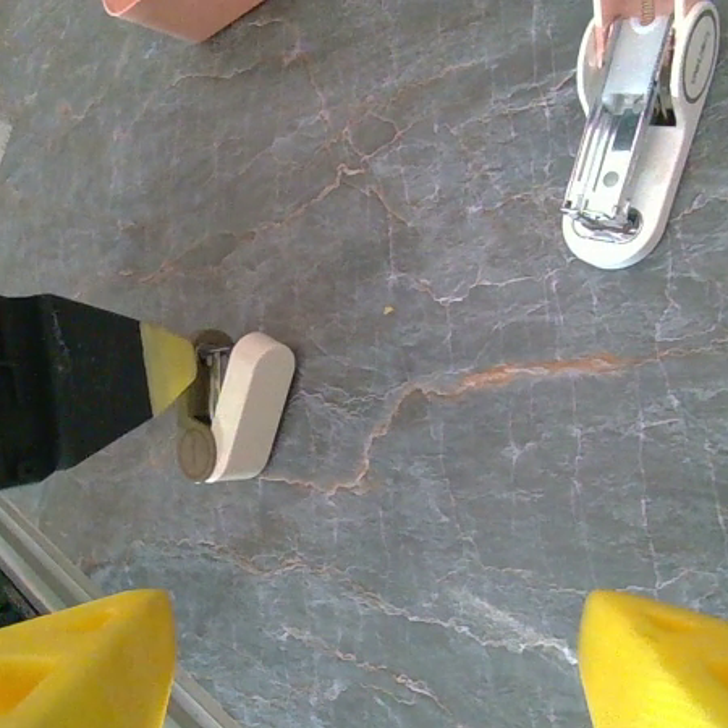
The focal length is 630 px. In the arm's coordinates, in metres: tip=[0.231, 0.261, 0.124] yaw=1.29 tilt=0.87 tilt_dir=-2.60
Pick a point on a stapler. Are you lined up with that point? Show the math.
Stapler: pixel (647, 55)
Where the gripper would land if lowered straight down: (633, 537)
Offset right in the image ≈ 0.017 m
Offset up in the image ≈ 0.122 m
Image right, in the arm's axes = (cos(yaw), sin(yaw)) = (cos(1.29), sin(1.29)) = (0.277, 0.961)
Image up, in the arm's axes = (-sin(yaw), cos(yaw)) = (-0.961, 0.277)
Move = offset right × image right + offset up × image up = 0.017 × (0.277, 0.961) + 0.122 × (-0.961, 0.277) = (-0.113, 0.050) m
Target = tip + move = (0.231, 0.261) + (-0.113, 0.050) = (0.118, 0.311) m
Length of the move = √((-0.113)² + 0.050²) = 0.124 m
Lined up (within 0.02 m)? 0.124 ≥ 0.02, so no
